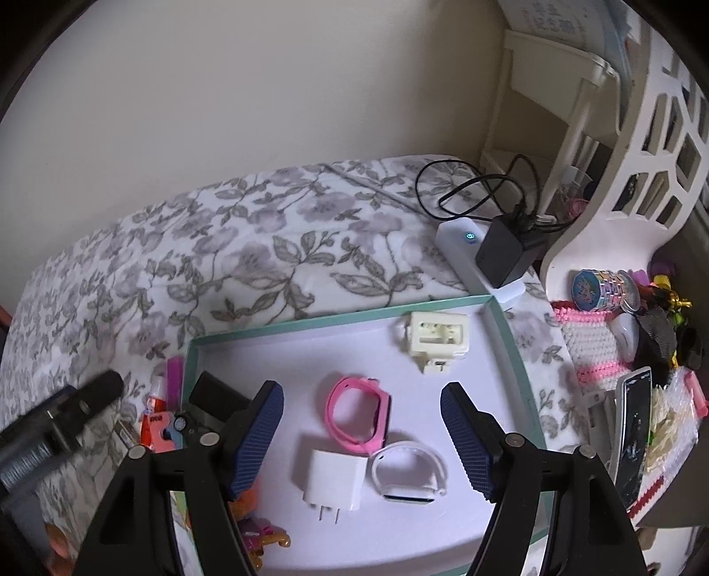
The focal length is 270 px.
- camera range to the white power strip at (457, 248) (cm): 27.3
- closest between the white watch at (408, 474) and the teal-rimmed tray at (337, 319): white watch
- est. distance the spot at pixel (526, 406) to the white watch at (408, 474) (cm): 11.6
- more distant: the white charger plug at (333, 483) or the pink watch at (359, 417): pink watch
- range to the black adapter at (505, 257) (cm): 21.0
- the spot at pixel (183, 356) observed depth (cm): 24.2
